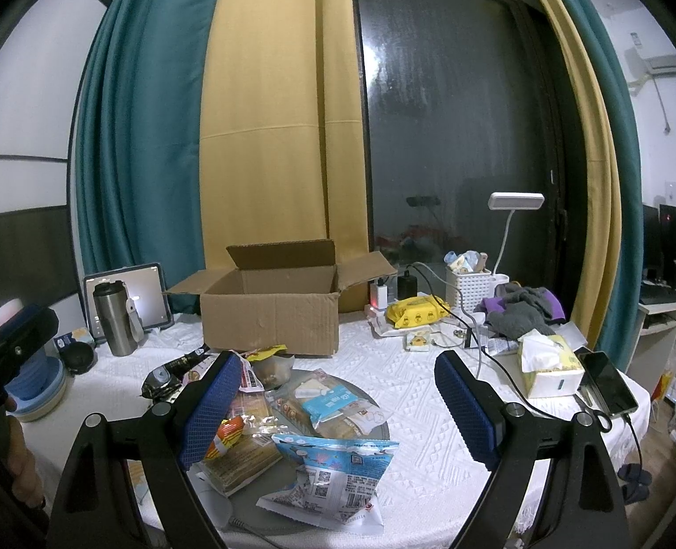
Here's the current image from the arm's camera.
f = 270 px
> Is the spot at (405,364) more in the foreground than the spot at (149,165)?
Yes
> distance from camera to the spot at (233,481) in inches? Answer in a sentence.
It's 8.0 in away.
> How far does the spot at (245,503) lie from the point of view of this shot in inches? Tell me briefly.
About 7.6 in from the camera.
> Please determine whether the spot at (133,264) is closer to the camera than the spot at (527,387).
No
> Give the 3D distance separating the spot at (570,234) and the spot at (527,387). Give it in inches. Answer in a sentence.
That's roughly 32.6 in.
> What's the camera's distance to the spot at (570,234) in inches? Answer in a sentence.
The camera is 30.0 in from the spot at (570,234).
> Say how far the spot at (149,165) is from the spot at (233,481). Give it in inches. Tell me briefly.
approx 28.8 in
